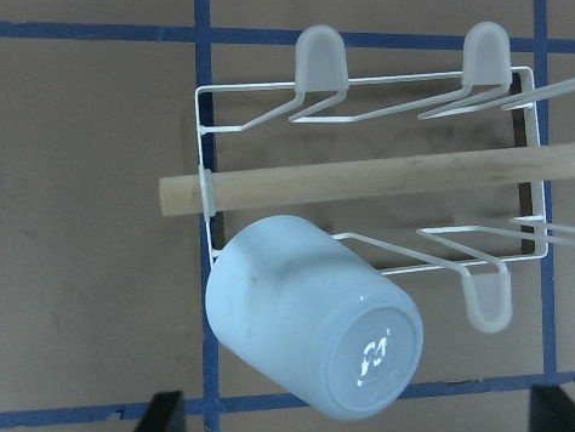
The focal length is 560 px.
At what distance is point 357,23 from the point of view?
374mm

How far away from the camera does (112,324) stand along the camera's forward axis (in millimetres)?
363

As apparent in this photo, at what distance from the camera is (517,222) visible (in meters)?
0.39

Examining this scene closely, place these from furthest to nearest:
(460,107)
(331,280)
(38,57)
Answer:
(460,107) > (38,57) > (331,280)

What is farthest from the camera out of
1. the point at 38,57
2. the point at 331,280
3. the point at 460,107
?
the point at 460,107

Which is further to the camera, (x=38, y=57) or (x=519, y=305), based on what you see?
(x=519, y=305)

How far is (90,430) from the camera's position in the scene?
364 millimetres

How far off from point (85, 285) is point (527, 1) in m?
0.36

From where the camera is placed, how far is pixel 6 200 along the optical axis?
0.35 m

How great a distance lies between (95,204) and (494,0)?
0.30m

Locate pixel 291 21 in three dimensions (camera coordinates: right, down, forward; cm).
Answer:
(0.3, -12.9, 36.9)

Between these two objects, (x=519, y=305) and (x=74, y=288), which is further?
(x=519, y=305)

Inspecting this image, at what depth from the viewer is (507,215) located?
392 millimetres

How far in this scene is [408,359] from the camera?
0.720 ft

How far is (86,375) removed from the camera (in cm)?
36.2

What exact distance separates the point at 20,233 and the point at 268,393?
187 millimetres

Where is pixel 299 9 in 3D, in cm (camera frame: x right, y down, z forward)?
(0.8, -13.7, 36.9)

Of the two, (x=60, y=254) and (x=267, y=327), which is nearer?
(x=267, y=327)

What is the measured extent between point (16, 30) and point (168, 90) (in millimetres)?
97

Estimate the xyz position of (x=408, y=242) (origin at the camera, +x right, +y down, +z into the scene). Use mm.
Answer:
(83, 18, 384)

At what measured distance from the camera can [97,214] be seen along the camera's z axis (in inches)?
14.17

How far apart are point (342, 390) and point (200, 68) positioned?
234mm

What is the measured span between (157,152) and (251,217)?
0.07m
